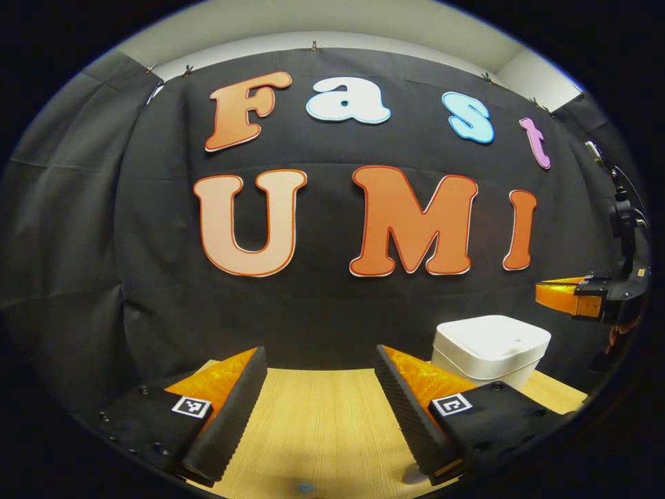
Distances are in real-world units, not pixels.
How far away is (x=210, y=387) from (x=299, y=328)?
1.193 ft

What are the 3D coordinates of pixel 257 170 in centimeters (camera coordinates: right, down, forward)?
(-13.8, -16.9, 37.3)

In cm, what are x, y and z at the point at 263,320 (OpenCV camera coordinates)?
(-14.1, 16.6, 42.0)

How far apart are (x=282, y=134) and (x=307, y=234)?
229mm

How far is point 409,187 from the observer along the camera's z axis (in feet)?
1.24

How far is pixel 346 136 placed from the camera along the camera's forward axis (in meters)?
0.37

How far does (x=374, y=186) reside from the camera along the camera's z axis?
37.8 centimetres

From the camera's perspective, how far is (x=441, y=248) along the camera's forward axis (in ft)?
1.29

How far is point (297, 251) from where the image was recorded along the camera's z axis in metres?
0.40

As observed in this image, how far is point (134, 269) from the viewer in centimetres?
32.1

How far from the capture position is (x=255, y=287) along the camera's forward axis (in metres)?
0.41

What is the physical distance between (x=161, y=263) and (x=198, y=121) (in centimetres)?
37.4

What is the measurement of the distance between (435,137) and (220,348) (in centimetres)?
71.0

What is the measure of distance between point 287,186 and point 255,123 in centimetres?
17.5

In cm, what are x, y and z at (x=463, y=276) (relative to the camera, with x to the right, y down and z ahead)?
(27.4, 6.1, 40.4)

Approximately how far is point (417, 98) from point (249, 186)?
0.42m

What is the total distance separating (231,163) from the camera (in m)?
0.37

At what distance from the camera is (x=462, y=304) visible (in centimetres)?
41.4
